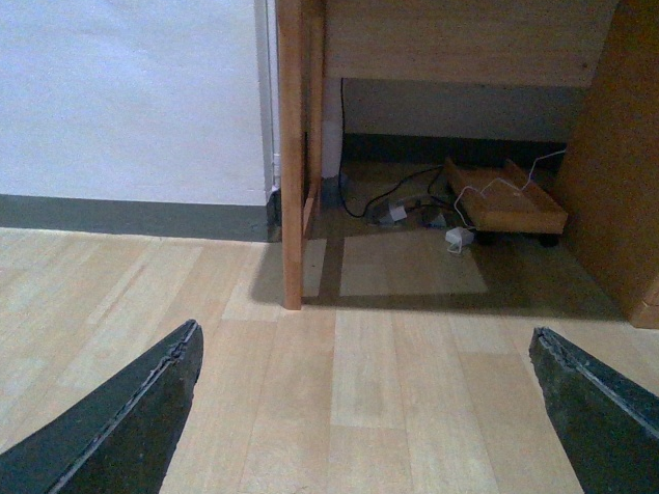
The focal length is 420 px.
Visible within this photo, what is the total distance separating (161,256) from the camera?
1.048m

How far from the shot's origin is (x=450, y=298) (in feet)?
3.134

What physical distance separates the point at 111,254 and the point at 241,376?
548mm

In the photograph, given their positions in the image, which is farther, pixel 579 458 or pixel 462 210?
pixel 462 210

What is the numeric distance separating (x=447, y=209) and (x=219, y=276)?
28.73 inches

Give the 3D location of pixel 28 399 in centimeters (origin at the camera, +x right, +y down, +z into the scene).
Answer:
(-50.4, 25.5, 68.5)

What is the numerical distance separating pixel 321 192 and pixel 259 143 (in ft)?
1.041

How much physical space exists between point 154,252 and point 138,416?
3.532 ft

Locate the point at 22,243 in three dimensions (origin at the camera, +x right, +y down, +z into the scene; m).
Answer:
(-0.793, -0.010, 1.059)

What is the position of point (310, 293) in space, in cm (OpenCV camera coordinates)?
(-4.2, 10.5, 94.7)

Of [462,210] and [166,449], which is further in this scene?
[462,210]

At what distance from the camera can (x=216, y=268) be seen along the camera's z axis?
101.7 centimetres

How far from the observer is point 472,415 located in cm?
67.4

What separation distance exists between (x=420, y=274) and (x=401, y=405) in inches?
16.13

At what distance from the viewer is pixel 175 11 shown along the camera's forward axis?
0.840m

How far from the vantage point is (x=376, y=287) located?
97.5 cm

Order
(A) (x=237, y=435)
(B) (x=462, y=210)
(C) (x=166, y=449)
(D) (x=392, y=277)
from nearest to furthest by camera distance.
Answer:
(C) (x=166, y=449) < (A) (x=237, y=435) < (D) (x=392, y=277) < (B) (x=462, y=210)

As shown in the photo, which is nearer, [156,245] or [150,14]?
[150,14]

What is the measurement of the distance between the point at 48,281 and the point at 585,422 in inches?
44.09

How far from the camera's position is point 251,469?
0.588 m

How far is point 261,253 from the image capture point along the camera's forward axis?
107.7cm

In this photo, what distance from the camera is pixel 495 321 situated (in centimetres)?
88.6

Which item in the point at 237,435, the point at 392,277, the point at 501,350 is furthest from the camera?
the point at 392,277
